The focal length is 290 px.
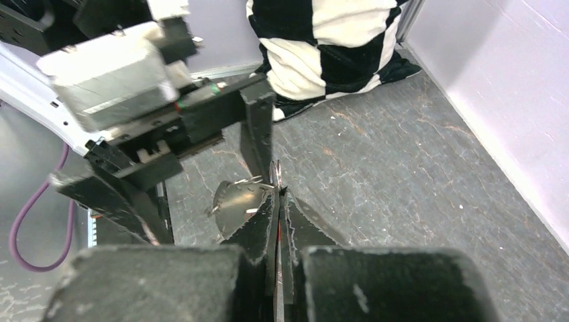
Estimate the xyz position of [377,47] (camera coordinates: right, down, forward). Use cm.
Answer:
(19.5, -23.7, 59.6)

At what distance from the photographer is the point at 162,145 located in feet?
0.68

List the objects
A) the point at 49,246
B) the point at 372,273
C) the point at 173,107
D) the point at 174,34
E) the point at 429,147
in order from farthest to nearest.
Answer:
the point at 429,147 → the point at 49,246 → the point at 173,107 → the point at 174,34 → the point at 372,273

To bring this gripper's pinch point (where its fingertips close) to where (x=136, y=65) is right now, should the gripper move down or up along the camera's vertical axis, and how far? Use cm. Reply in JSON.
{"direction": "up", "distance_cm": 5.5}

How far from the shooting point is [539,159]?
1.935 feet

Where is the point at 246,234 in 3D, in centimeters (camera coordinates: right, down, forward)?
(-1.1, 2.2, 8.7)

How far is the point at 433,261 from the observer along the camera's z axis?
0.105 feet

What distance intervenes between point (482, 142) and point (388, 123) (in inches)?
8.89

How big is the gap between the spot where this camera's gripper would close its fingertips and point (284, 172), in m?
0.43

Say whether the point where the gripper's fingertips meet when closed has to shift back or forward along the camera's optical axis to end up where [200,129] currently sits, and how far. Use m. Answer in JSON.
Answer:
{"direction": "forward", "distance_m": 0.049}

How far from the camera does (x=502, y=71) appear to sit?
2.025ft

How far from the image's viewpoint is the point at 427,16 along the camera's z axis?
76.9 cm

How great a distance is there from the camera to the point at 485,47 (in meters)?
0.64

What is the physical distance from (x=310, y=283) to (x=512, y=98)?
77.0cm

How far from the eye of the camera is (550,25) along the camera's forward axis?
527 millimetres

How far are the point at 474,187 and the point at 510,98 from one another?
0.21 meters

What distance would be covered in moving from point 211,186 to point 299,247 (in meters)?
0.50

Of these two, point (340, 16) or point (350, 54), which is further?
point (350, 54)

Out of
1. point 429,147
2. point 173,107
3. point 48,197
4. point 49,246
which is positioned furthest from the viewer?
point 429,147

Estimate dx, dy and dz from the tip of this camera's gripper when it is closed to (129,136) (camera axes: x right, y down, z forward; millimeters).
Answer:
(-90, -32, 24)

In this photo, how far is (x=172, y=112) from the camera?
0.18 meters

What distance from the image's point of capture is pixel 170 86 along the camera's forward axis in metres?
0.13

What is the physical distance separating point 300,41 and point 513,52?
1.452 feet

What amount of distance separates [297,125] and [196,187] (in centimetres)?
25.3

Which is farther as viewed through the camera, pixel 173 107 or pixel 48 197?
pixel 48 197

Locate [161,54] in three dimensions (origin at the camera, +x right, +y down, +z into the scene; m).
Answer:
(-0.051, -0.045, 0.120)

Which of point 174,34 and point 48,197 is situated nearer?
point 174,34
